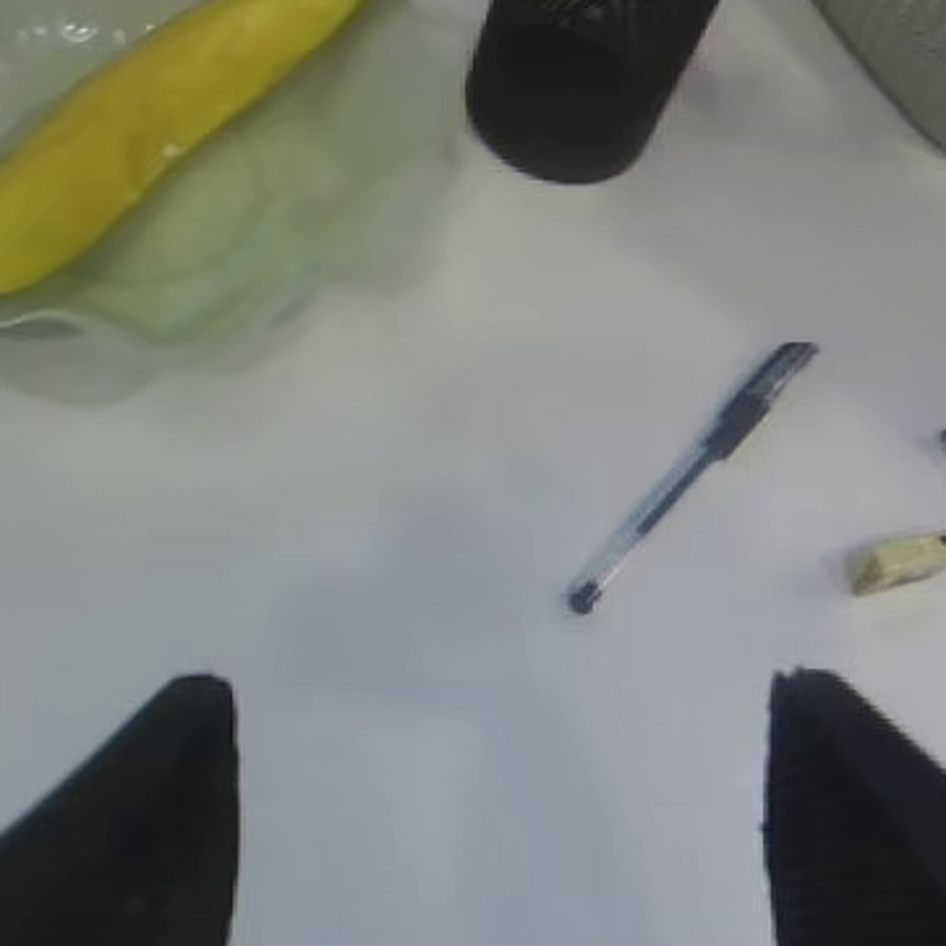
**Question:** I'm aiming for the yellow banana seen at (x=142, y=113): left or right from here?
**Answer:** To line up with the yellow banana seen at (x=142, y=113), the gripper must shift left.

**Question:** Gripper-frame vertical error to the yellow banana seen at (x=142, y=113)?
**Answer:** Aligning the fingers with the yellow banana seen at (x=142, y=113), as seen in the wrist camera, takes a vertical move of 1.6cm up.

**Question:** How much further along its pointing direction must the tool tip go to reach the level of the yellow banana seen at (x=142, y=113)?
**Answer:** The forward distance from the fingertips along the tool axis to the yellow banana seen at (x=142, y=113) is 32.9cm.

